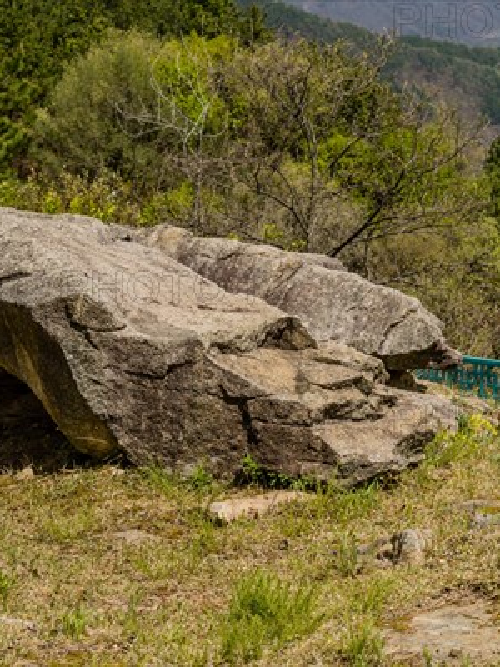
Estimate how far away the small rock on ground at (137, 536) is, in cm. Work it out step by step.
Edge pixels: (112, 537), (156, 537)
Physical span ≈ 33.0 cm
Span in pixels = 156 − 112 = 44 px
Focal length ≈ 1170 px
Depth = focal length × physical span ÷ span in pixels = 1170 × 33.0 ÷ 44 = 877.5 cm
